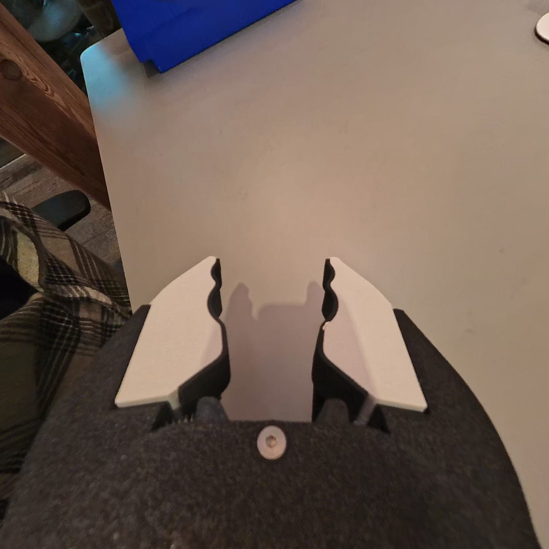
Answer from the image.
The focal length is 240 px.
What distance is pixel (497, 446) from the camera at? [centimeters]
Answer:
Around 5.3 centimeters.
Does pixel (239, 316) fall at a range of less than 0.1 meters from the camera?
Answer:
no
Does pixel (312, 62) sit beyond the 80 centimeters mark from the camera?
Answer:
no
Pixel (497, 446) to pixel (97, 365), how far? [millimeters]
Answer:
Somewhere around 101 millimeters.
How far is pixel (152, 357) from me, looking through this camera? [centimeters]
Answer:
I'd estimate 7.0 centimeters.
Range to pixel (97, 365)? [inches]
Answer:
Pixel (97, 365) sits about 2.7 inches away.
